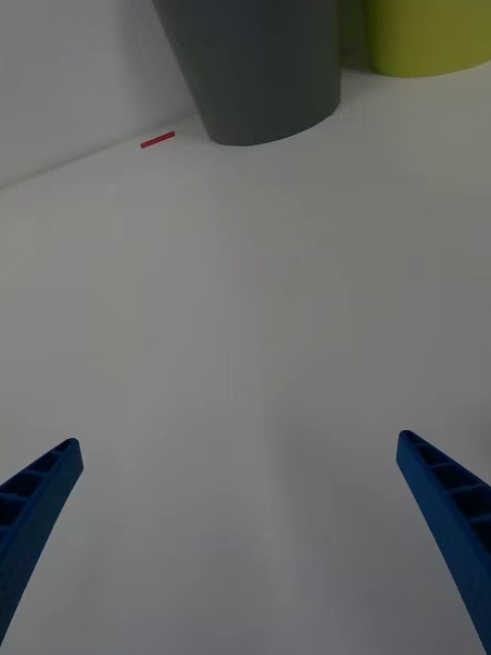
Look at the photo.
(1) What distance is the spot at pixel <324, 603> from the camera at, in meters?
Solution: 0.151 meters
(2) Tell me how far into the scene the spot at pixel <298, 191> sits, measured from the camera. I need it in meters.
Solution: 0.355 meters
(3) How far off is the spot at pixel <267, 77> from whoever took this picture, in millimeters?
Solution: 396 millimeters
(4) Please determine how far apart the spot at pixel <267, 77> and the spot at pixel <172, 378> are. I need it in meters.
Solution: 0.310 meters
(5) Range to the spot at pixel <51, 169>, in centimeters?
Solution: 56.9 centimeters
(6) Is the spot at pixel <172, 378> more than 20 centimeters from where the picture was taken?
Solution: yep
